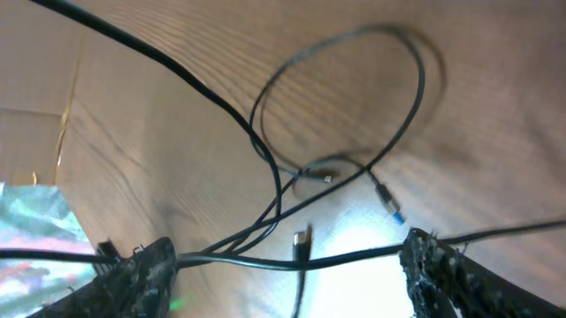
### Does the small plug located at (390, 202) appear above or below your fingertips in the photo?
above

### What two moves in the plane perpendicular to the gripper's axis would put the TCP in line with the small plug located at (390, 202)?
10.1 cm right, 7.7 cm down

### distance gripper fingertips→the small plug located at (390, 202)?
20.0 cm

